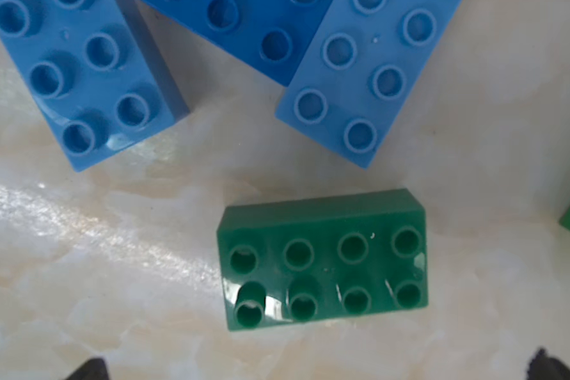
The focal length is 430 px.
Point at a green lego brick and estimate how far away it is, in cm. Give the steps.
Pixel: (320, 258)
Endpoints: (221, 269), (426, 246)
Span in pixels = √((426 - 221)² + (269 - 246)²) = 206 px
Real span ≈ 6.2 cm
Distance = focal length × real span / span in pixels = 430 × 6.2 / 206 = 12.9 cm
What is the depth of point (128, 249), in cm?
14.8
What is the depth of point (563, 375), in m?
0.085
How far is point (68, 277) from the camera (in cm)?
14.8
